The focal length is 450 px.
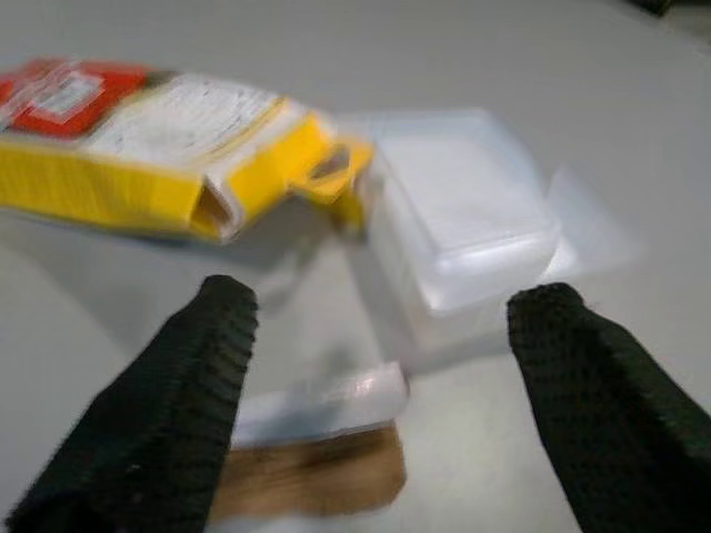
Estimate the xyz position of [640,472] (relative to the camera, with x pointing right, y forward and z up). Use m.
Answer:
(0.038, 0.060, -0.028)

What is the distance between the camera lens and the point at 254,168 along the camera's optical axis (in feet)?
0.633

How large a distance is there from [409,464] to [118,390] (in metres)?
0.130

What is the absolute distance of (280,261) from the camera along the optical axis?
0.230 meters

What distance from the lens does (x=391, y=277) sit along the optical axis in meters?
0.218

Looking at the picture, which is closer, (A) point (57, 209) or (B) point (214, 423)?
(B) point (214, 423)

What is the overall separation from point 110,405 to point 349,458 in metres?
0.115

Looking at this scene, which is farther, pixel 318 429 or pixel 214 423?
pixel 318 429

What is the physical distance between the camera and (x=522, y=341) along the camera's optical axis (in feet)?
0.311

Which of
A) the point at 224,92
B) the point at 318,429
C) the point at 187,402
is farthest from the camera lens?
the point at 224,92

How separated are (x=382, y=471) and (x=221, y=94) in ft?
0.642

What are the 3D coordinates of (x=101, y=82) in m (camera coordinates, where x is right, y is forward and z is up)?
(-0.131, 0.233, 0.092)

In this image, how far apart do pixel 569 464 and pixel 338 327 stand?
13.7 centimetres

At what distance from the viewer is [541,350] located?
0.087 metres

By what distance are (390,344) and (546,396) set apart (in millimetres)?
117

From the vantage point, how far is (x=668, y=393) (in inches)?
2.45

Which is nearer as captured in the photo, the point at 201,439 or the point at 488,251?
the point at 201,439

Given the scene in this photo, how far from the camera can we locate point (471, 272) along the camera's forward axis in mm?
201

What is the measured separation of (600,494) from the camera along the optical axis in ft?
0.222

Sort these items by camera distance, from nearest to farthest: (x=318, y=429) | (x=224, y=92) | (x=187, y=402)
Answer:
(x=187, y=402), (x=318, y=429), (x=224, y=92)

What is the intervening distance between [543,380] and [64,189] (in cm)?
20.7

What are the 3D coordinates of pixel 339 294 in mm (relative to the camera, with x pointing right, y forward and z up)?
(-8, 219, -16)

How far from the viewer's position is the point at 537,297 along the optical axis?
3.62 inches
